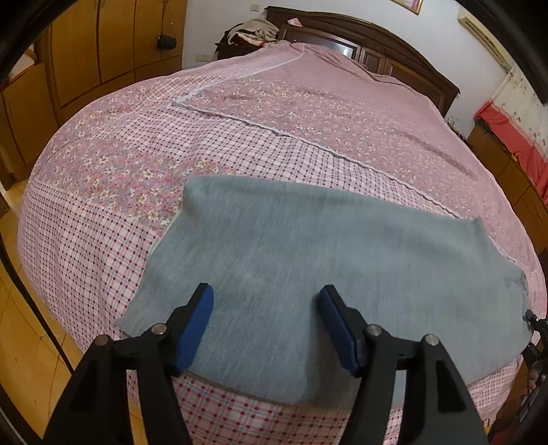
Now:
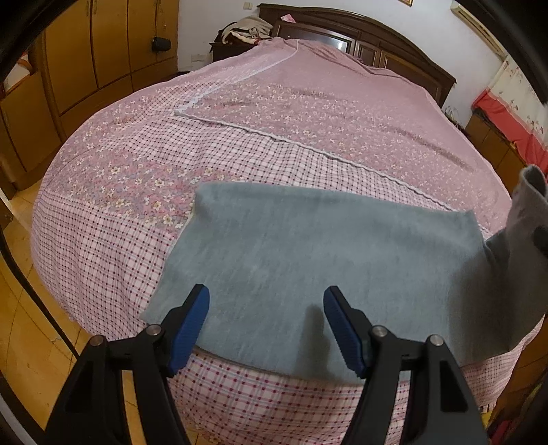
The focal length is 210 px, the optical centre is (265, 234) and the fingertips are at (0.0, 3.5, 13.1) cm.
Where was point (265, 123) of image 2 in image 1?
[268, 118]
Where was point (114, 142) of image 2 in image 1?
[106, 131]
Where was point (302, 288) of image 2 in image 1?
[302, 301]
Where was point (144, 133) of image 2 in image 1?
[138, 122]
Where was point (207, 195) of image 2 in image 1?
[197, 189]
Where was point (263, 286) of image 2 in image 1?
[256, 298]
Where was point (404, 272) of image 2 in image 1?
[416, 282]
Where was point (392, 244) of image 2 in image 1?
[404, 251]
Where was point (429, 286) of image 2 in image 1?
[441, 298]
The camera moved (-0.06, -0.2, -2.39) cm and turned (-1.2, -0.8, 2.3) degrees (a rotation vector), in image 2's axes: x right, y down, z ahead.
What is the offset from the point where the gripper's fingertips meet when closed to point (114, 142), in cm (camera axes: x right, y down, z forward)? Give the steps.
In image 1: (106, 131)
Lens distortion: too large to triangulate
Depth ≈ 20.6 cm
Right of the camera ≈ -19.9 cm
Down from the camera ≈ -12.1 cm
From the fingertips = (right, down, depth) − fingertips = (-19.9, -12.1, 20.6) − (0.0, 3.5, 13.1) = (-19.9, -15.6, 7.5) cm
Would the fingertips close on that exact spot? no
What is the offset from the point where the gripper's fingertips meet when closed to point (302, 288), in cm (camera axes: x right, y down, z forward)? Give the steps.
In image 1: (302, 301)
Lens distortion: small
Without the rotation = (302, 301) rotated by (1.2, 0.8, -2.3) degrees = (307, 295)
Parallax in y = 295 − 288 = 7 px, too small to triangulate
Depth ≈ 14.5 cm
Right of the camera ≈ 2.7 cm
Down from the camera ≈ 3.8 cm
From the fingertips = (right, down, depth) − fingertips = (2.7, 3.8, 14.5) − (0.0, 3.5, 13.1) = (2.7, 0.3, 1.4) cm
Would the fingertips close on that exact spot? maybe
